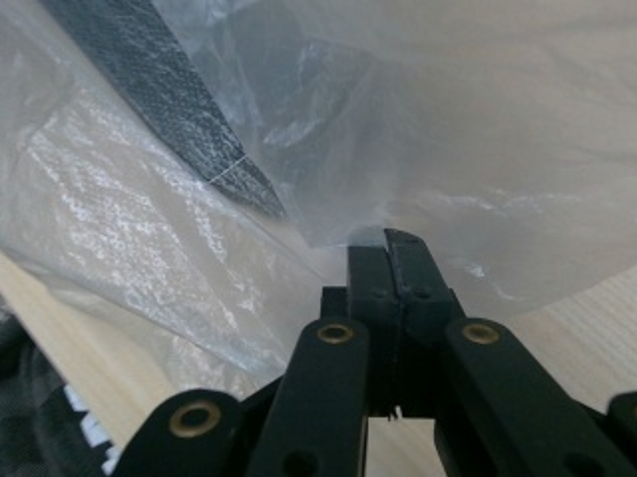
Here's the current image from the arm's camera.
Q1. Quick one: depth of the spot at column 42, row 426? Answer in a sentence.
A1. The distance from the camera to the spot at column 42, row 426 is 7.4 inches.

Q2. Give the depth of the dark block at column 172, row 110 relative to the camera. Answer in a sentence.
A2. The camera sees the dark block at column 172, row 110 at a depth of 6.5 inches.

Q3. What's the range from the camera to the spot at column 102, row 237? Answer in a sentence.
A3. Relative to the camera, the spot at column 102, row 237 sits at a depth of 6.4 inches.

